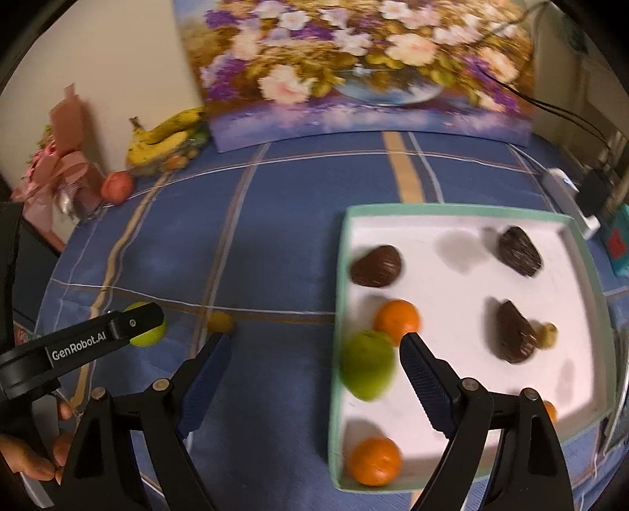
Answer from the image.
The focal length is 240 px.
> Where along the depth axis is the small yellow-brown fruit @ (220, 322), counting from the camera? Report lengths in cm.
Roughly 19.0 cm.
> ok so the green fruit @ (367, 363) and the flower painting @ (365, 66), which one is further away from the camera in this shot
The flower painting.
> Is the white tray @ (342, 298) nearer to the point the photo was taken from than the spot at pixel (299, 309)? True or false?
True.
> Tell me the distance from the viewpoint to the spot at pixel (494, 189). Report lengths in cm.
Roughly 22.7 cm.
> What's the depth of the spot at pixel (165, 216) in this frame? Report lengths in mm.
Roughly 311 mm.
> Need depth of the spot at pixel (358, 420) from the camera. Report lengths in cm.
Roughly 14.6 cm.
